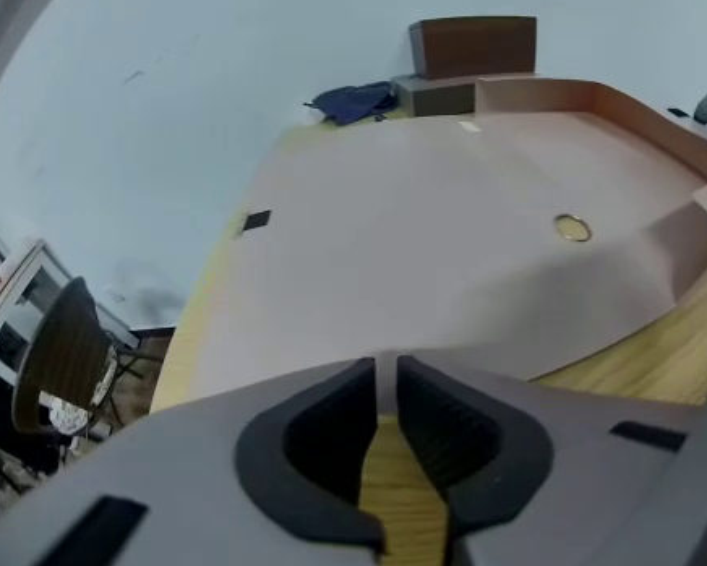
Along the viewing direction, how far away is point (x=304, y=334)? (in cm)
14.1 centimetres.
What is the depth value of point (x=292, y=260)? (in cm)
16.7 centimetres.
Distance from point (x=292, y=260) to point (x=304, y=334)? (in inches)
2.1 inches.
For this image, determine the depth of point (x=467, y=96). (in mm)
266 millimetres.
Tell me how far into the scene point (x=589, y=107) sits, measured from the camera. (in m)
0.198 metres.
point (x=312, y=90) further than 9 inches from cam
Yep.
